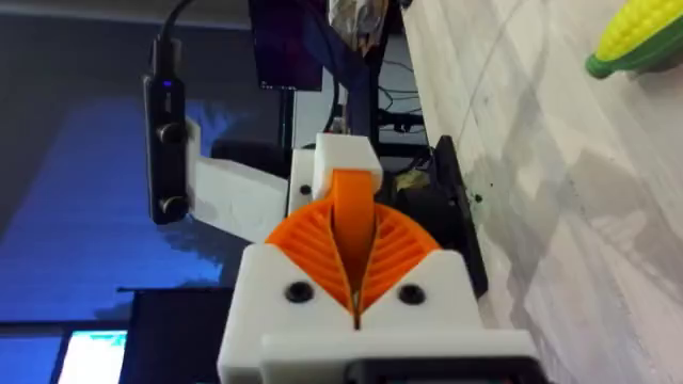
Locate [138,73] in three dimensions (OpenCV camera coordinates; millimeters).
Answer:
(-1462, -797, 2738)

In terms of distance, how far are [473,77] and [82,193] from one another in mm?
2563

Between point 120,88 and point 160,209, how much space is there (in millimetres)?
2808

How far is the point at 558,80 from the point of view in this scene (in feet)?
0.949

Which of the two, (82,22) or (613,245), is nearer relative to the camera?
(613,245)

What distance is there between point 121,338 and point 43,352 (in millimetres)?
358

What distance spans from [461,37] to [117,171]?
2.496 m

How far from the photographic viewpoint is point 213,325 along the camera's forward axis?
1.783m

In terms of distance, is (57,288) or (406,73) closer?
(57,288)

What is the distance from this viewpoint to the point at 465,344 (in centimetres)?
11.2

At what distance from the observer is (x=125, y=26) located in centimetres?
290.1

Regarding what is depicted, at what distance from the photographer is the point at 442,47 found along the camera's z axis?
52.5cm

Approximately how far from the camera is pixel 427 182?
0.544 meters

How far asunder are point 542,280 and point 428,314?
0.705 feet

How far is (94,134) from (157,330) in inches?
56.97

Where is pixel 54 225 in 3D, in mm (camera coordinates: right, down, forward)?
(-1668, 225, 2231)

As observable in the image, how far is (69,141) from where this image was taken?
8.051 feet

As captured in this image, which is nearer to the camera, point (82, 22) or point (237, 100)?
point (237, 100)

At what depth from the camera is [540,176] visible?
308 mm

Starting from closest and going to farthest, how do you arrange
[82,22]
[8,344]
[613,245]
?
[613,245], [8,344], [82,22]

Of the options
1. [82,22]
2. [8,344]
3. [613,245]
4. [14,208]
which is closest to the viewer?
[613,245]

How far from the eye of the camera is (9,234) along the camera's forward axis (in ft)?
7.152

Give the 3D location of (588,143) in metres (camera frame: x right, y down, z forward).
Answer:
(0.159, -0.028, 0.257)
